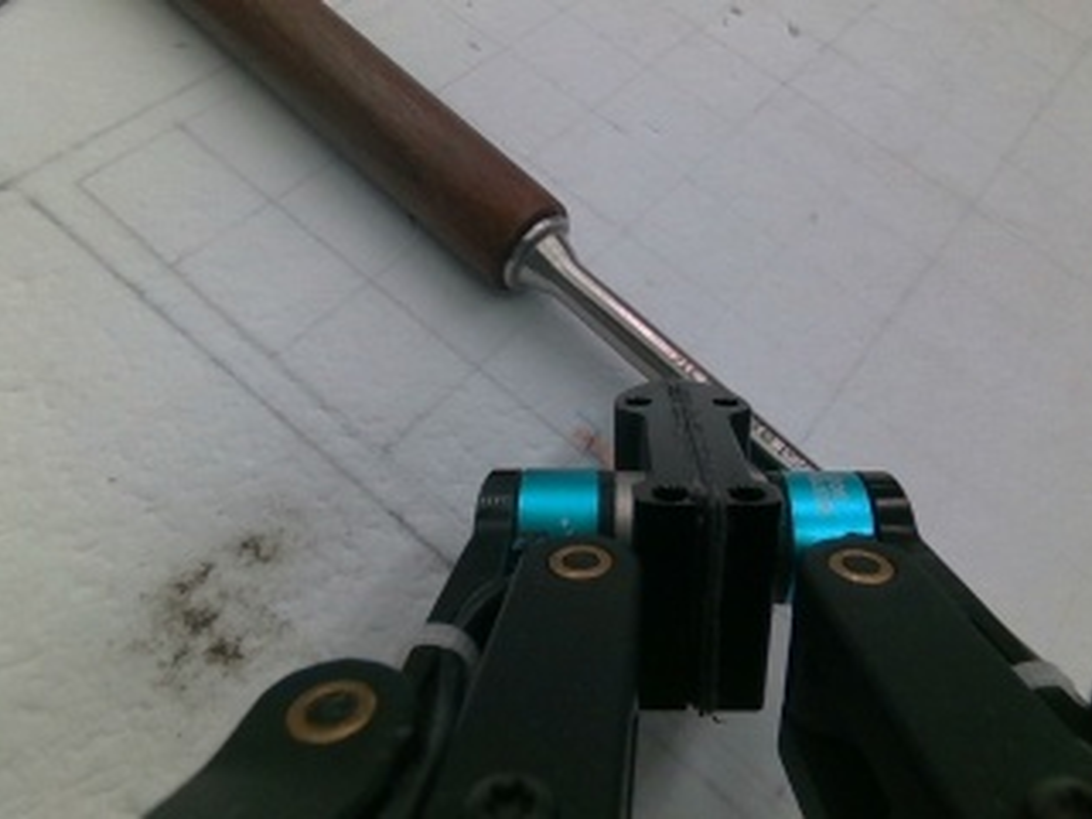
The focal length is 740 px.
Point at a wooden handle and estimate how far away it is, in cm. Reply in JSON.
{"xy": [404, 141], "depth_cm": 12.0}
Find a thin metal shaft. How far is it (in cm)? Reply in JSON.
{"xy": [547, 267], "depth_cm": 11.7}
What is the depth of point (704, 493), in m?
0.075
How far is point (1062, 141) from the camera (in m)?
0.170
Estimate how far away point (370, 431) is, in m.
0.110
